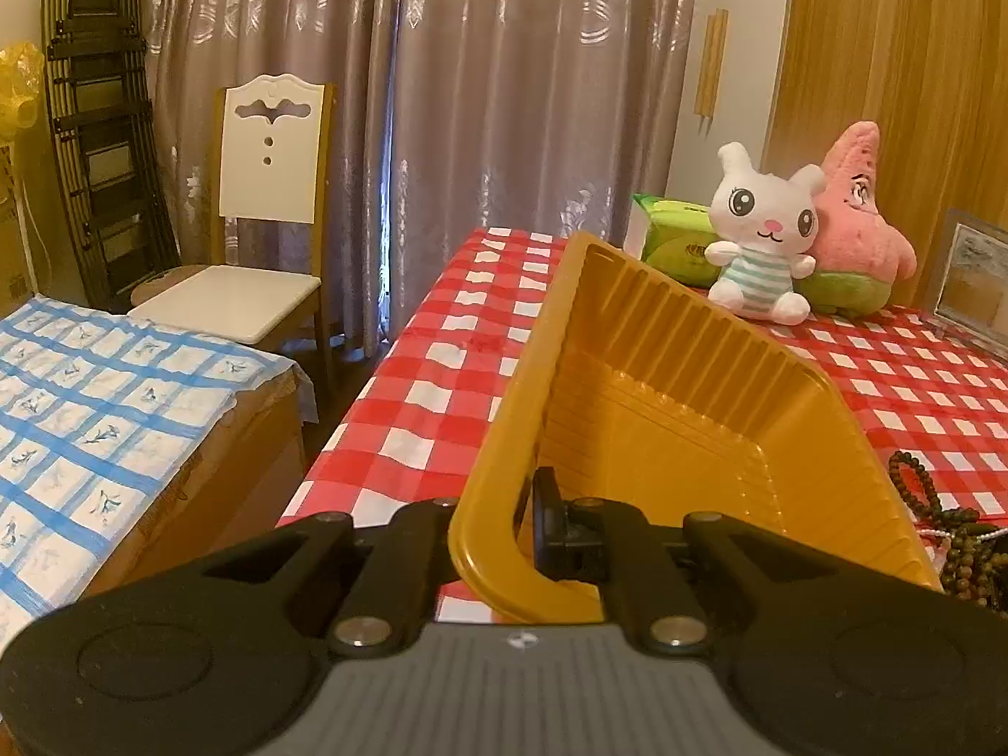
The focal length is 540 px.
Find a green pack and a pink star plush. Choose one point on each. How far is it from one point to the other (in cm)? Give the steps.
Green pack: pixel (670, 235), depth ≈ 56.9 cm
Pink star plush: pixel (854, 213), depth ≈ 53.4 cm
Offset in the image plane ≈ 23.1 cm
Depth offset = 56.9 - 53.4 = 3.5 cm
Total distance = √(offset in the image plane² + depth offset²) = √(23.1² + 3.5²) = 23.4 cm
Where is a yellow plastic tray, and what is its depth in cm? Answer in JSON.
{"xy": [681, 408], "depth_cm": 33.9}
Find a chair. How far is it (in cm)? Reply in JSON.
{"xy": [237, 299], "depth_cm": 121.0}
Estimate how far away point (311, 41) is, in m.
1.339
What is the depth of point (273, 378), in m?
0.832
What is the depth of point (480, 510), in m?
0.112
